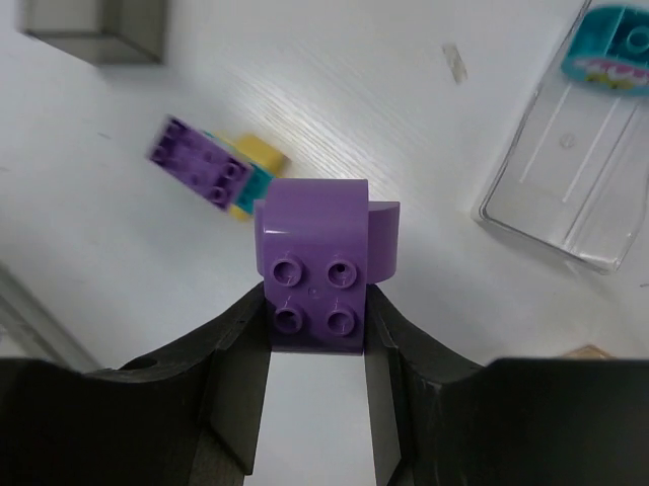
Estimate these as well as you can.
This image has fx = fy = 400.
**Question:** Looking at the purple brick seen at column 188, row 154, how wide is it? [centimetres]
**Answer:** About 3.1 cm, judging by the image.

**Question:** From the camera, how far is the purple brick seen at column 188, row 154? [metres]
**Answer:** Close to 0.241 m.

